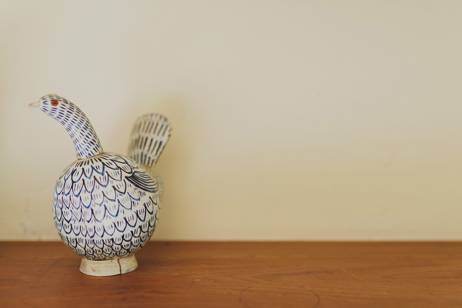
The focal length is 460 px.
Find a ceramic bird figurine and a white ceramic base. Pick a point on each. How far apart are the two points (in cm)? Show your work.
Ceramic bird figurine: at (107, 191), depth: about 39.3 cm
White ceramic base: at (108, 266), depth: about 41.7 cm
Gap in the image plane: about 7.0 cm
Depth gap = 41.7 - 39.3 = 2.4 cm
Distance = sqrt(gap in the image plane^2 + depth gap^2) = sqrt(7.0^2 + 2.4^2) = 7.4 cm
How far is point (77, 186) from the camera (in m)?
0.39
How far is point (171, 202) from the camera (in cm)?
53.0
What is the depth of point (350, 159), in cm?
53.6
